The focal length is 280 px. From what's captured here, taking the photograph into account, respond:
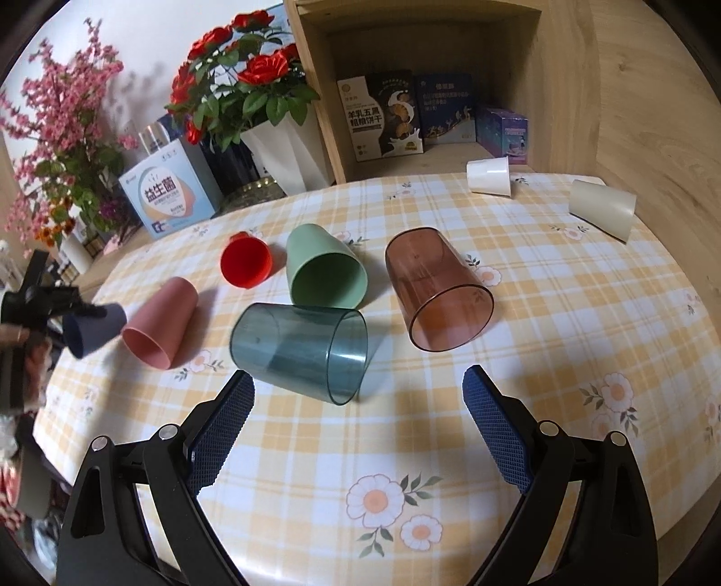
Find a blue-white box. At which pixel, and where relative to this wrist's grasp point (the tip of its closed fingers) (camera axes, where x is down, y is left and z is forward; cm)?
[168,199], offset (-30.6, 50.1, 45.9)

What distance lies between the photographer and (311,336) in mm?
175

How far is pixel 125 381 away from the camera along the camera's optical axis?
26.9 centimetres

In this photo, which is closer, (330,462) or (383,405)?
(330,462)

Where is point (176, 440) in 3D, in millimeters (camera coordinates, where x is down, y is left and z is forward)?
(43, 54, 64)

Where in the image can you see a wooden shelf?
(450, 56)

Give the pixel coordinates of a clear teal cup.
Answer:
(299,350)

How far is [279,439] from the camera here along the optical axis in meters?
0.194

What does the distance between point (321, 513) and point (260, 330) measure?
14.0cm

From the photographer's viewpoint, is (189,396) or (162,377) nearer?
(189,396)

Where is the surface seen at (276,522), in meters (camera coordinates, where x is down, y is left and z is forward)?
(0.159, 0.057, 0.146)

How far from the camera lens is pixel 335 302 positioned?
278 mm

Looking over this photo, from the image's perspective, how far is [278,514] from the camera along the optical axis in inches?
5.94

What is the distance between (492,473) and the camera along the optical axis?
144mm

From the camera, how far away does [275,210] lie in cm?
48.3

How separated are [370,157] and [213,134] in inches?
14.97

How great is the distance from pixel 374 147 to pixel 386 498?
684 millimetres

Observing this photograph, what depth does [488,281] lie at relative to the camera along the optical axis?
0.261 metres

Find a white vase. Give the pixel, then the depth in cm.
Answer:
[280, 148], 44.1 cm

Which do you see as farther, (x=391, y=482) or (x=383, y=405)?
(x=383, y=405)

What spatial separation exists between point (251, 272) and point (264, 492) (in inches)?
10.36

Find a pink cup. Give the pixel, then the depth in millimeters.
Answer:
(160,320), 250 millimeters
